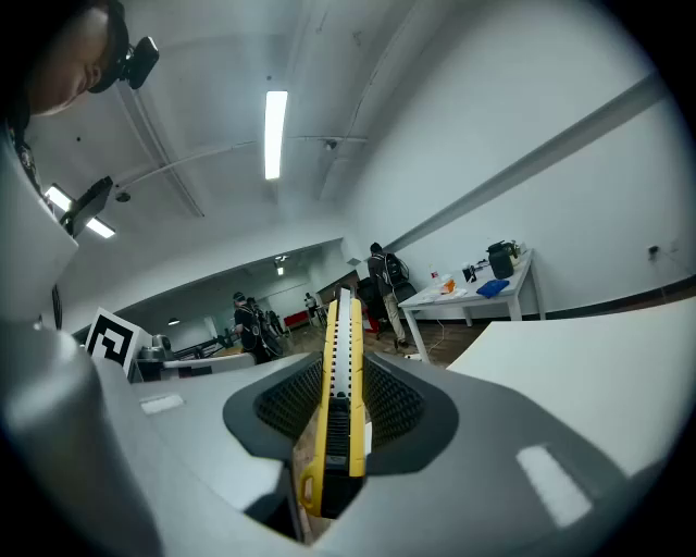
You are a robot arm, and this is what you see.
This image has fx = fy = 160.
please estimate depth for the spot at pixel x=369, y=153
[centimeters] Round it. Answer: Depth: 208 cm.
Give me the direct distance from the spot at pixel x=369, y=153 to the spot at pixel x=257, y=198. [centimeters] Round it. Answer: Approximately 214 cm.
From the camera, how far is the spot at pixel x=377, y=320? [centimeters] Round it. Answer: 315 cm, roughly.
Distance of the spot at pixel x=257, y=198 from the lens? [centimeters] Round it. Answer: 270 cm from the camera.
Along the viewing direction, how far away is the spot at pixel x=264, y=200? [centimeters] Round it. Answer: I'd estimate 277 cm.
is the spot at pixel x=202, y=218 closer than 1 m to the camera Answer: nope
